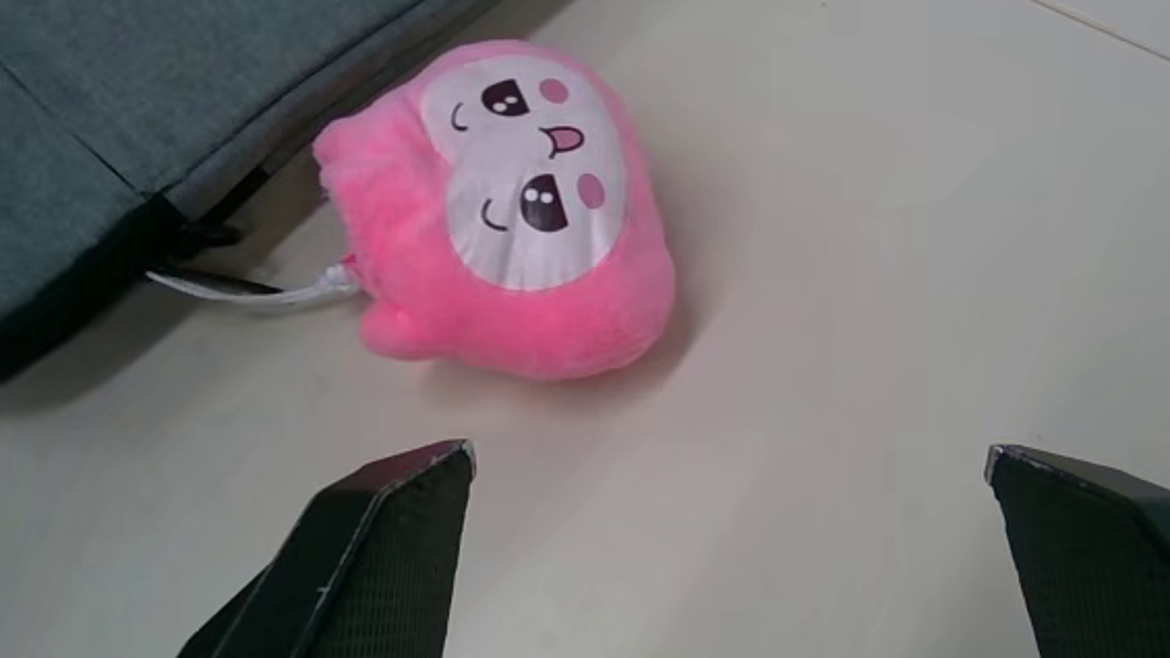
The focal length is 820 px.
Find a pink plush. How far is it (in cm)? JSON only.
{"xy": [489, 191], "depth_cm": 17.2}
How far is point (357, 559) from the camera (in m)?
0.068
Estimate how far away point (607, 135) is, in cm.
18.4
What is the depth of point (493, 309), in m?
0.172
